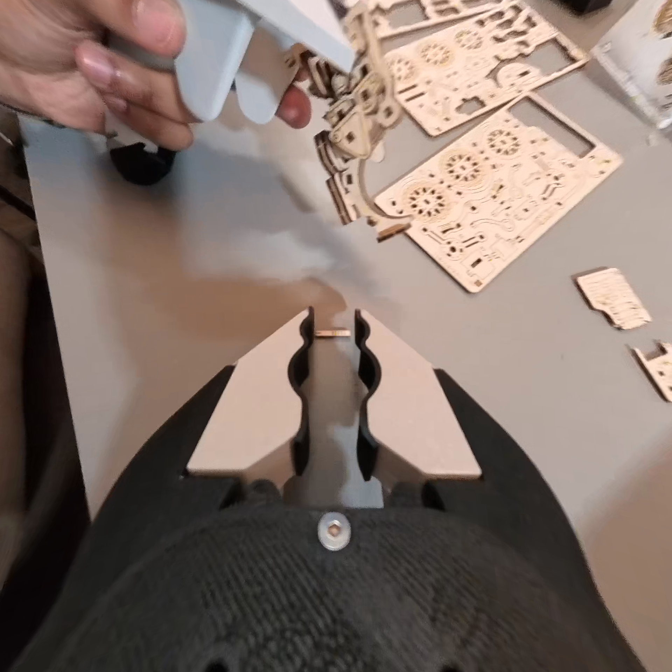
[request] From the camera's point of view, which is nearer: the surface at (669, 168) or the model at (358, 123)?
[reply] the model at (358, 123)
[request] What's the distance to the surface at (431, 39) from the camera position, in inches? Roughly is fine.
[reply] 9 inches
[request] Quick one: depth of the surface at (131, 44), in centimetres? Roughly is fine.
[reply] 13 centimetres
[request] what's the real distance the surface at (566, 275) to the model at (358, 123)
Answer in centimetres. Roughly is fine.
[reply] 16 centimetres
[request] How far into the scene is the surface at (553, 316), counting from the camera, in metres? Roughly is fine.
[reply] 0.17 metres
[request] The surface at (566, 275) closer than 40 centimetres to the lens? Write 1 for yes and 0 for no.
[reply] 1
